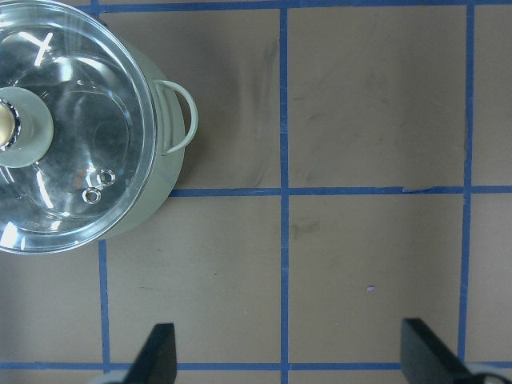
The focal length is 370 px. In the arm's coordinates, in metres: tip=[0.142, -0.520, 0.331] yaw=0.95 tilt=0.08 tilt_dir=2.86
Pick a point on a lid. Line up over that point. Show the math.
Lid: pixel (64, 120)
Spot straight below the gripper: (275, 232)
Gap right in the image ≈ -0.231 m
Gap up in the image ≈ 0.136 m
Image right, in the arm's axes = (cos(yaw), sin(yaw)) = (cos(0.95), sin(0.95)) = (0.582, 0.813)
Image up, in the arm's axes = (-sin(yaw), cos(yaw)) = (-0.813, 0.582)
Move = gap right × image right + gap up × image up = -0.231 × (0.582, 0.813) + 0.136 × (-0.813, 0.582) = (-0.245, -0.109) m
Goal = tip + move = (0.142, -0.520) + (-0.245, -0.109) = (-0.103, -0.629) m
Distance to move = √((-0.245)² + (-0.109)²) = 0.268 m
Lined up to begin with (within 0.02 m)? 0.268 ≥ 0.02, so no
